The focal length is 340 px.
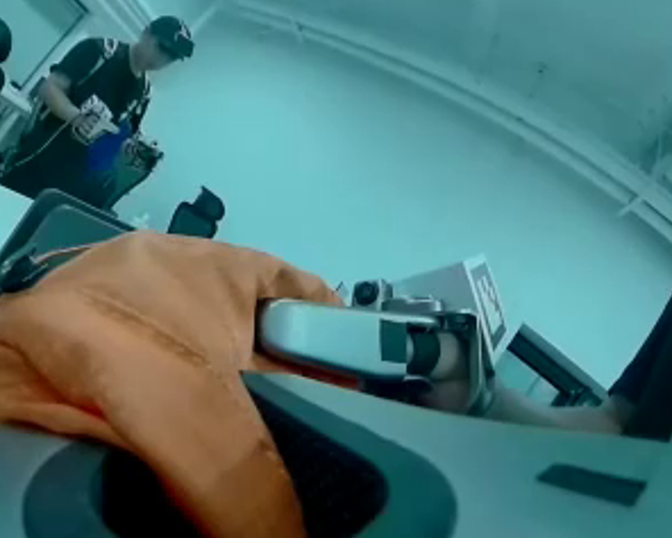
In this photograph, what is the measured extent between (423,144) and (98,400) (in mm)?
2645

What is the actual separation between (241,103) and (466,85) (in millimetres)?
1728

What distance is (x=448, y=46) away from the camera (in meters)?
2.430

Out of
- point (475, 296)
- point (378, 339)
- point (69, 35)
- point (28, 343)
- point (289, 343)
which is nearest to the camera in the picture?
point (28, 343)

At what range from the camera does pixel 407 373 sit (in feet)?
0.575

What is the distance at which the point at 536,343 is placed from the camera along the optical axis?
7.410 ft

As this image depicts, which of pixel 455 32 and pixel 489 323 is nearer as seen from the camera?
pixel 489 323

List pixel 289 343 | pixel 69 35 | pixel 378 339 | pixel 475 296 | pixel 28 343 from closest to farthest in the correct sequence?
pixel 28 343 → pixel 289 343 → pixel 378 339 → pixel 475 296 → pixel 69 35

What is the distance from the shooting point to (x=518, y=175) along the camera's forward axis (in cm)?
239.6

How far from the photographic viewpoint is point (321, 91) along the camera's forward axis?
8.265ft

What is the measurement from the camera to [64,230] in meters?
0.345

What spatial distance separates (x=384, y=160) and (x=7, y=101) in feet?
9.322

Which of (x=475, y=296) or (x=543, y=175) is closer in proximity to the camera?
(x=475, y=296)

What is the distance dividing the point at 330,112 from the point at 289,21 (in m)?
0.964

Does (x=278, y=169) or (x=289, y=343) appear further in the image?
(x=278, y=169)

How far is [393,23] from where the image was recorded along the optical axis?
2454mm

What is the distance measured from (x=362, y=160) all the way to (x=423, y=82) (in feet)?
2.474

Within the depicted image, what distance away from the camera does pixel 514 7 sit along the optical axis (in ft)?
6.312

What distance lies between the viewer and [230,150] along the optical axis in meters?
2.467

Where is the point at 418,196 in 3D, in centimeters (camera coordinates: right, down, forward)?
(57.8, -48.2, 239.4)

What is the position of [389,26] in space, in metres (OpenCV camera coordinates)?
(0.552, -1.948, 2.485)

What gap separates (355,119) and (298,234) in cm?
98.7

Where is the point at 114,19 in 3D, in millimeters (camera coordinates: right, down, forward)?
(-1859, -2239, 2112)
